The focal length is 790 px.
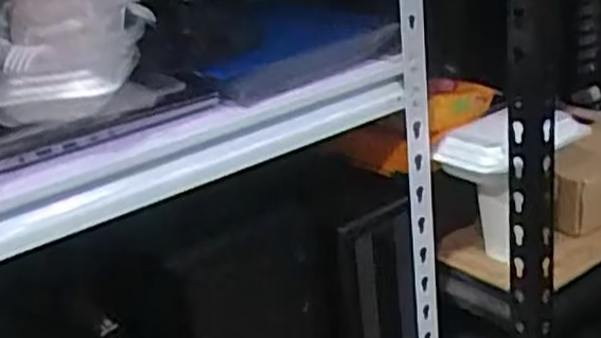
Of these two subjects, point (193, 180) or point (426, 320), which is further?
point (426, 320)

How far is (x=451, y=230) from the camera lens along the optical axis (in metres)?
1.037

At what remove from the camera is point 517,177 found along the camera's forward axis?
2.692 feet

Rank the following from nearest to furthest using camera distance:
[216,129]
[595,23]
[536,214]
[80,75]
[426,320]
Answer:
[80,75]
[216,129]
[536,214]
[426,320]
[595,23]

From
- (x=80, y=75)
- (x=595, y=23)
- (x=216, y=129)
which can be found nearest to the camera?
(x=80, y=75)

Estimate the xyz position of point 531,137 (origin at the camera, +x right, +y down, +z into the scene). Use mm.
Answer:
(226, -31, 781)

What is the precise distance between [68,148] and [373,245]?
14.01 inches

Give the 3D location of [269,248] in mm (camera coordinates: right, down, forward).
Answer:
(-32, 83, 835)

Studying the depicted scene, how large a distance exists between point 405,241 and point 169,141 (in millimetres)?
301

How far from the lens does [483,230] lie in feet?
3.133

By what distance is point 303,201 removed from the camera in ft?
2.690

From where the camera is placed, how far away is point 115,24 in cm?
73.2

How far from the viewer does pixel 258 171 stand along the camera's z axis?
0.745 m

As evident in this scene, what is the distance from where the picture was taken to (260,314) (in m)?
0.882

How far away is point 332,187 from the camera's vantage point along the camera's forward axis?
33.48 inches

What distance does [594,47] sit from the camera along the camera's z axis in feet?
4.807

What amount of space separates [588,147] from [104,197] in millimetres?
611

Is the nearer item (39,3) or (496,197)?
(39,3)

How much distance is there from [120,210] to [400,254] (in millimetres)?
343

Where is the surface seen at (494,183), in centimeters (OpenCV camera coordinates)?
(20.9, 1.6, 86.2)

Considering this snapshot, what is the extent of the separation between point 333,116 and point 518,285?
274mm

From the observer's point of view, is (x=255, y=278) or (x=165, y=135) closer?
(x=165, y=135)

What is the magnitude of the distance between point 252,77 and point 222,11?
0.206 metres
